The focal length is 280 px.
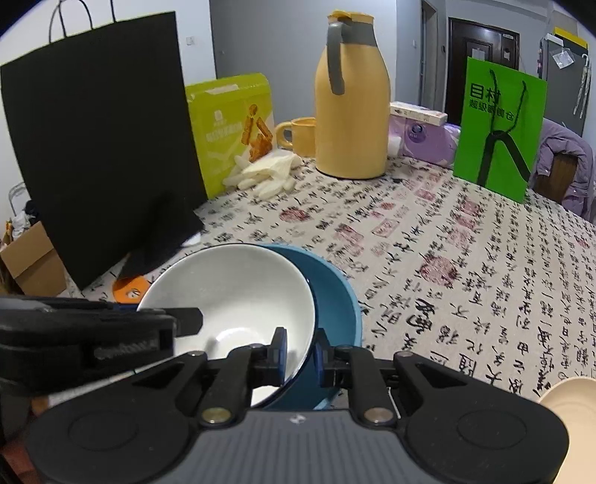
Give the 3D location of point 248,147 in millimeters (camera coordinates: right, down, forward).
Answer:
(-93, -227, 477)

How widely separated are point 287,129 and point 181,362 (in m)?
0.636

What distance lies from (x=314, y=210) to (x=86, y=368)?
366mm

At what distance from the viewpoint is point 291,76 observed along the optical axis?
270.0 cm

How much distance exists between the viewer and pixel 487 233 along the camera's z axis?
13.59 inches

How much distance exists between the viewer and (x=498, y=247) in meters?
0.319

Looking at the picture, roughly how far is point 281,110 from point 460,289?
3.498 m

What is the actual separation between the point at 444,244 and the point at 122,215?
0.431m

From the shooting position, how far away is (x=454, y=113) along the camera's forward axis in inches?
136.36

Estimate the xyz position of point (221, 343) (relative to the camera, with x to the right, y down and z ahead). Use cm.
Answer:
(-5.0, 4.8, 17.0)

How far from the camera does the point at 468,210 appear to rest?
0.395m

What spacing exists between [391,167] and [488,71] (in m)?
0.305

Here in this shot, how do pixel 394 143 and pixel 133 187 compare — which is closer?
pixel 133 187

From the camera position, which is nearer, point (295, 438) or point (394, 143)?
point (295, 438)

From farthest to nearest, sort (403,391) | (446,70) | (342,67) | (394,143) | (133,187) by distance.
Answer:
(446,70) → (394,143) → (342,67) → (133,187) → (403,391)

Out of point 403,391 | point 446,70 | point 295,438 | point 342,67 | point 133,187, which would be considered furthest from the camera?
point 446,70

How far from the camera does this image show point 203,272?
17.2cm

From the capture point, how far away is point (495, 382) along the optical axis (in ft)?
0.600

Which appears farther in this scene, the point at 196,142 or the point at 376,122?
the point at 376,122

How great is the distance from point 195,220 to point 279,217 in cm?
12.0

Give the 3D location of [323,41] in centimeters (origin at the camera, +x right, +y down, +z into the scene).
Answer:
(26.5, -242.2, 219.6)

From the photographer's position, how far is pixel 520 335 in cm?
21.3

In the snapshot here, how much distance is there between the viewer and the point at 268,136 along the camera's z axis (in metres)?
0.516
